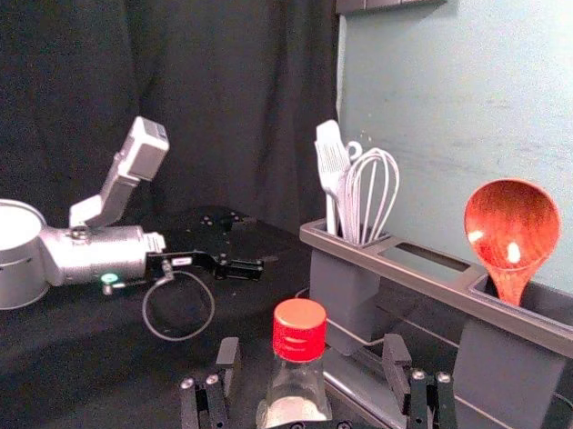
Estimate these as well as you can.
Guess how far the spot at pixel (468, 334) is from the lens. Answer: 10.0 in
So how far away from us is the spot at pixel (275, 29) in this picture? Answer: 32.2 in
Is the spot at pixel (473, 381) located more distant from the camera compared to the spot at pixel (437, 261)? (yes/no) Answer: no
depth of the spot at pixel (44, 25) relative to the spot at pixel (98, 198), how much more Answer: 11.2 in
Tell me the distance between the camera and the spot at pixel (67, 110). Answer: 27.2 in
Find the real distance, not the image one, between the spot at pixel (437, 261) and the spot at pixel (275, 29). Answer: 28.0 in
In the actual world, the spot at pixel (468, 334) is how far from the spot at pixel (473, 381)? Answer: 1.5 in
